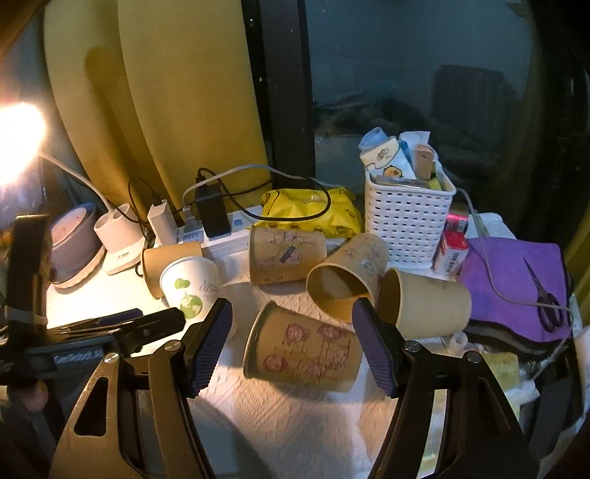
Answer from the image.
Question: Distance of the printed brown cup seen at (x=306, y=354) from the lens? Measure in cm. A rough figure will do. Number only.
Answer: 15

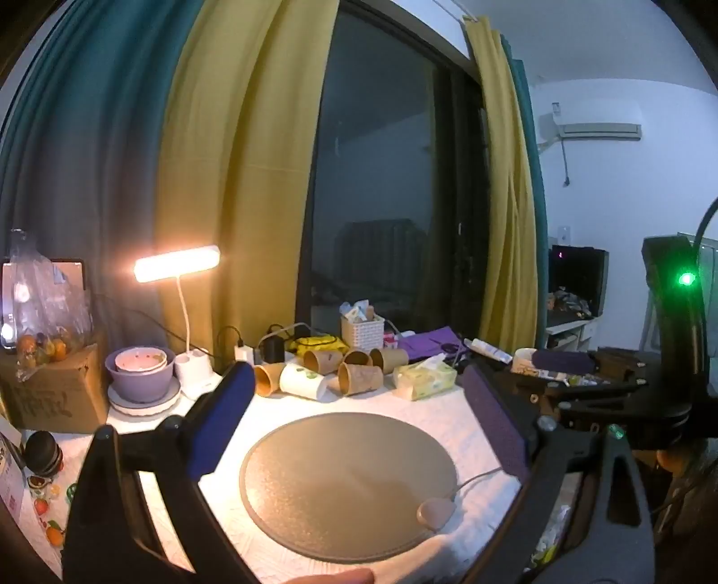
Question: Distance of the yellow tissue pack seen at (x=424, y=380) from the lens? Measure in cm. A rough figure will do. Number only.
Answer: 55

